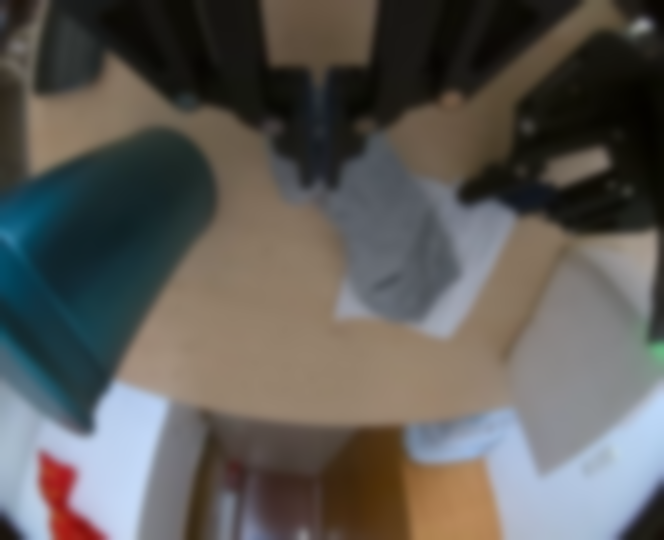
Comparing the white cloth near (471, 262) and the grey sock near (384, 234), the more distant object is the white cloth.
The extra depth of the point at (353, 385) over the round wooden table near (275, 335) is 5.1 cm.
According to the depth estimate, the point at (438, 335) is 22.7 cm from the camera.
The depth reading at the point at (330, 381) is 26.7 cm.
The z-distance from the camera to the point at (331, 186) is 10.9 cm.
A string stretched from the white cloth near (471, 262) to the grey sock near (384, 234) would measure 8.0 cm.
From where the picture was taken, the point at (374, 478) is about 146.7 cm away.
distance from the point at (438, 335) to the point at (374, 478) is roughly 184.0 cm
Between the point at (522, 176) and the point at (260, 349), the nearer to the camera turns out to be the point at (522, 176).
